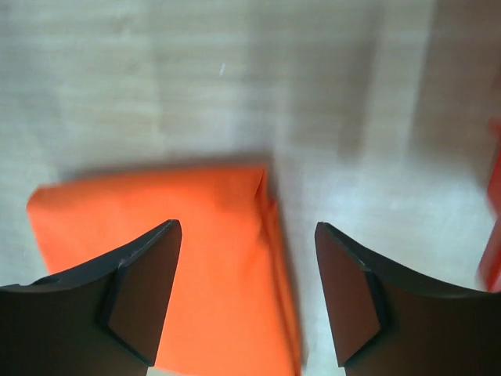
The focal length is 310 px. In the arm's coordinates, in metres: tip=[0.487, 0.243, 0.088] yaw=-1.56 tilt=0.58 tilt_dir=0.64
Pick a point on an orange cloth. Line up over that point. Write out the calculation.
Orange cloth: at (230, 325)
Going straight down, the gripper lands at: (282, 179)
Error right in the picture: about -0.029 m
Error up in the picture: about -0.118 m
Picture right, in the arm's axes = (cos(yaw), sin(yaw)) = (cos(-1.56), sin(-1.56)) = (0.011, -1.000)
Picture up, in the arm's axes = (-sin(yaw), cos(yaw)) = (1.000, 0.011)
Move = error right * picture right + error up * picture up = -0.029 * (0.011, -1.000) + (-0.118) * (1.000, 0.011) = (-0.118, 0.028) m
New position = tip + move = (0.487, 0.243) + (-0.118, 0.028) = (0.369, 0.271) m
Distance to move = sqrt((-0.118)^2 + 0.028^2) = 0.121 m
Lined up before moving (within 0.02 m)? 0.121 >= 0.02, so no
